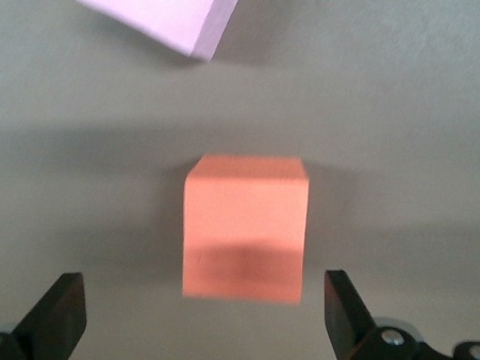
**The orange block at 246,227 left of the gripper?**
No

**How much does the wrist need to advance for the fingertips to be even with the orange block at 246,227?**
Around 3.7 cm

